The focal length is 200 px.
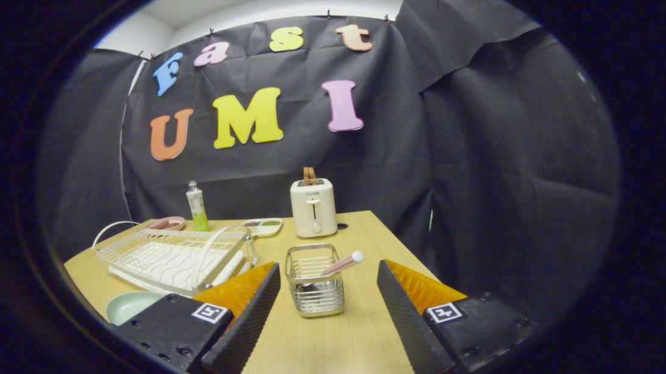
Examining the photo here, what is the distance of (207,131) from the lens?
0.70 metres

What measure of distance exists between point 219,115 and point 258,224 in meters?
0.57

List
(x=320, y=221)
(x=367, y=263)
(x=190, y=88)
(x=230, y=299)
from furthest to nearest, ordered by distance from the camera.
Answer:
(x=190, y=88)
(x=320, y=221)
(x=367, y=263)
(x=230, y=299)

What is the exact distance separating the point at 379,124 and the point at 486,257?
767 millimetres

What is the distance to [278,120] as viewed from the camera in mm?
743

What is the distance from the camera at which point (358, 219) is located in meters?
0.70

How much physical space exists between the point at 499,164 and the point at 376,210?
21.91 inches

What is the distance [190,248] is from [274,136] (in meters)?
0.57

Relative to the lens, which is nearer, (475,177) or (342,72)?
(475,177)

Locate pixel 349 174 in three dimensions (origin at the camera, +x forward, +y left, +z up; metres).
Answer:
(0.810, -0.069, 0.061)

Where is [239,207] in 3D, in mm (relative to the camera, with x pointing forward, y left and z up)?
(763, 393, -100)

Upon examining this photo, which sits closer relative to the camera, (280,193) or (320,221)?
(320,221)

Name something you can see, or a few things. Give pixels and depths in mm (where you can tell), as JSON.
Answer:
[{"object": "wire basket", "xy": [314, 286]}, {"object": "spoon", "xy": [344, 262]}, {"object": "pale green plate", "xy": [129, 305]}, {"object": "white toaster", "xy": [313, 207], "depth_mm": 521}, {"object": "white dish rack", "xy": [174, 259], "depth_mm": 315}]

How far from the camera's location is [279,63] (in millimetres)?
701

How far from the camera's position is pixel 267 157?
2.481ft

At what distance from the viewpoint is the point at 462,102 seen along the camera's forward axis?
541 millimetres

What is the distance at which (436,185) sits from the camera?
80.6cm

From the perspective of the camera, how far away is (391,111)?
786 millimetres
